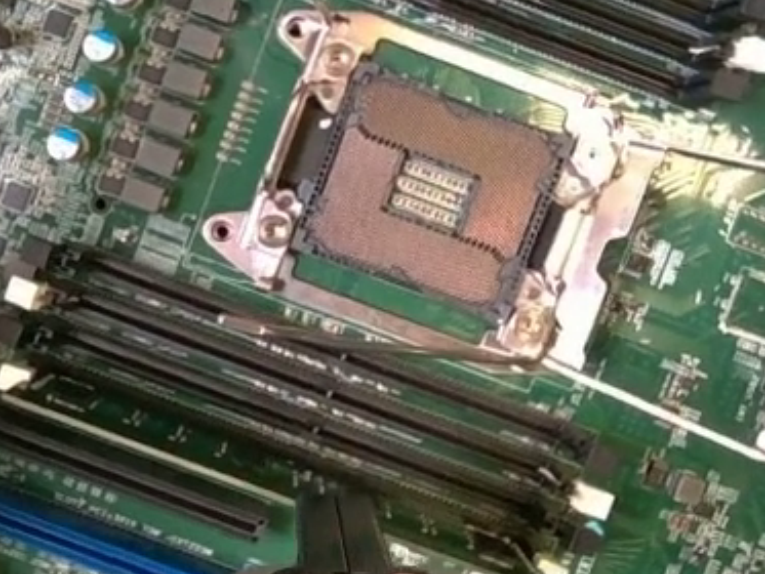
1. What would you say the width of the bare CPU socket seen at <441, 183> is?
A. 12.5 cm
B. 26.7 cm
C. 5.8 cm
C
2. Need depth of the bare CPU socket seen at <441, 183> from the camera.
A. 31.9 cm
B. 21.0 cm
B
